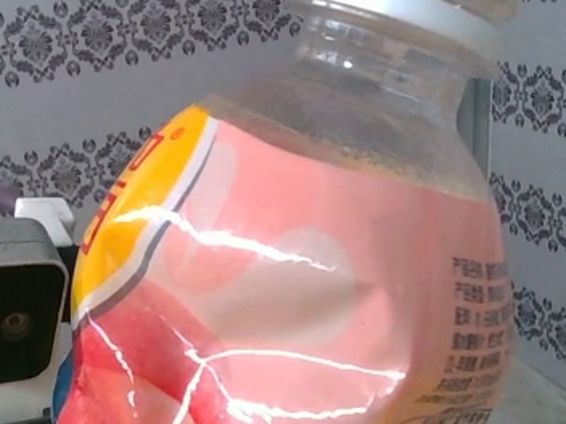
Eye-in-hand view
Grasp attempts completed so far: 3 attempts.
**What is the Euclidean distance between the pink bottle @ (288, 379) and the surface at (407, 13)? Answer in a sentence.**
The direct distance between the pink bottle @ (288, 379) and the surface at (407, 13) works out to 5.3 centimeters.

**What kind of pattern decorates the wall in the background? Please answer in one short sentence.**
The wall has a dark, ornate pattern on a grey background.

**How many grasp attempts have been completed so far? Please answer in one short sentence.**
So far, 3 attempts have been completed.

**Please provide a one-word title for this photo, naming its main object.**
Bottle

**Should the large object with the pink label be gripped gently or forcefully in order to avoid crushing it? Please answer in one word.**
Gently

